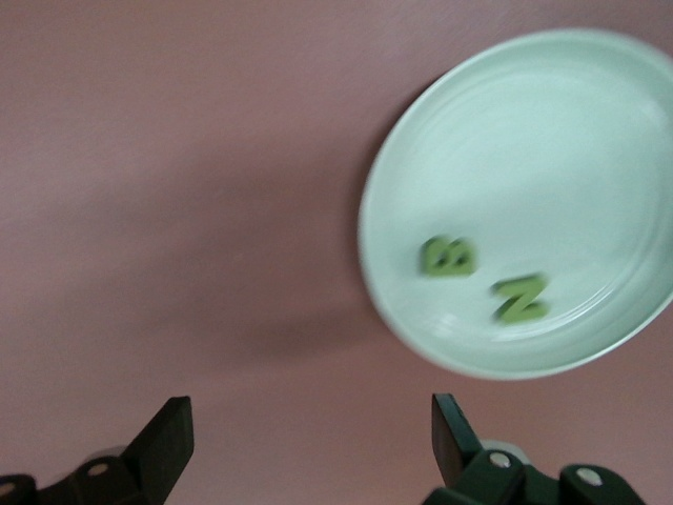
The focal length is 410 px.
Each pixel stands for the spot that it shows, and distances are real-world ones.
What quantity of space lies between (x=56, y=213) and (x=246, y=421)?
0.628 ft

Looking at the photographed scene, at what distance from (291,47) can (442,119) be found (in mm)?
92

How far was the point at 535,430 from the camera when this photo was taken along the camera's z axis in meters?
0.306

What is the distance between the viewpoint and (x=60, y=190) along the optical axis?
24.5 cm

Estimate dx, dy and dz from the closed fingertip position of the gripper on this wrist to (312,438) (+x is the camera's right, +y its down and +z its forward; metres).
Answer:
(-0.009, 0.080, 0.144)

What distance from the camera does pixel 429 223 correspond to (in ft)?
0.816

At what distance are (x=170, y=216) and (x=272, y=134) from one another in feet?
0.268

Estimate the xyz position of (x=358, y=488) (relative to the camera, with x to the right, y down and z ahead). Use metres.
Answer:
(0.015, 0.189, 0.325)

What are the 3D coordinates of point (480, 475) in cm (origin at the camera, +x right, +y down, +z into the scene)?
(3.4, 5.4, 9.8)

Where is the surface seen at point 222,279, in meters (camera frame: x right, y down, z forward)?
(-0.076, 0.016, 0.265)

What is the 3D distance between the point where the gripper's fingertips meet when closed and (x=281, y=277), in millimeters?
113

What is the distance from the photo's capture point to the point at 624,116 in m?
0.226

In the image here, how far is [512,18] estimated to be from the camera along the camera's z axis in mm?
216

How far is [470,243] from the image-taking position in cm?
25.3

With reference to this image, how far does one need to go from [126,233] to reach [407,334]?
0.612 feet

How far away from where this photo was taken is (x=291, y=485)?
324 millimetres

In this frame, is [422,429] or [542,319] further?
[422,429]

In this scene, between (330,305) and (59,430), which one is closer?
(330,305)

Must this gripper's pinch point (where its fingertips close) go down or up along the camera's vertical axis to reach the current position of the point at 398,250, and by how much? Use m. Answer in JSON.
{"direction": "up", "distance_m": 0.062}

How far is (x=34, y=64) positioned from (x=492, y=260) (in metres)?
0.289

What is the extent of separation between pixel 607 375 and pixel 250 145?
0.292 metres

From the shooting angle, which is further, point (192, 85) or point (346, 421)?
point (346, 421)

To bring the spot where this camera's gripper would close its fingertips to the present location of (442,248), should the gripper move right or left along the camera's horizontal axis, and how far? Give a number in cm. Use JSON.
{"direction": "right", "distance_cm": 7.4}

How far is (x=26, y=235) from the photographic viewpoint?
0.255 m

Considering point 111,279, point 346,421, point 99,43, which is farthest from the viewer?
point 346,421

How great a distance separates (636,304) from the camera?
9.89 inches

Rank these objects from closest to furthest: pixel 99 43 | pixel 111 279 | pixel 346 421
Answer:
pixel 99 43 → pixel 111 279 → pixel 346 421
